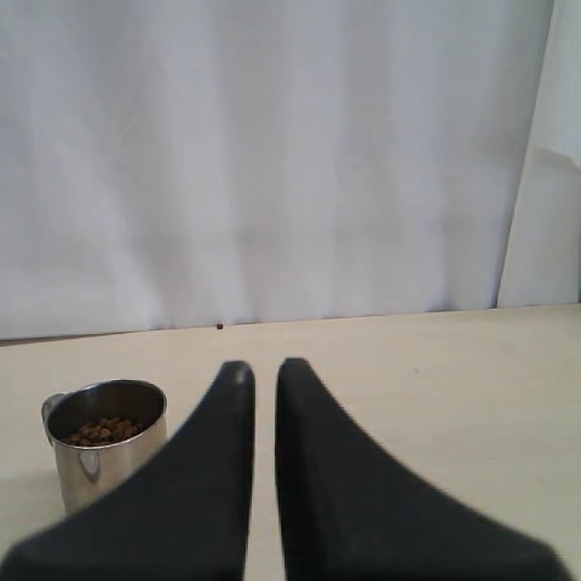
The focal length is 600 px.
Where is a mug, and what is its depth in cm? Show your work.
Position in the image: (91, 471)
Opposite edges: (56, 454), (165, 427)
Span in the image = sqrt((165 - 56)^2 + (454 - 427)^2) = 112 px
Actual span: about 7.2 cm
Distance = focal length * actual span / span in the image = 600 * 7.2 / 112 = 38.6 cm
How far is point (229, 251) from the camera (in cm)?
69.9
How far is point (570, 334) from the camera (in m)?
0.672
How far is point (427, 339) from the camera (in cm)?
67.3
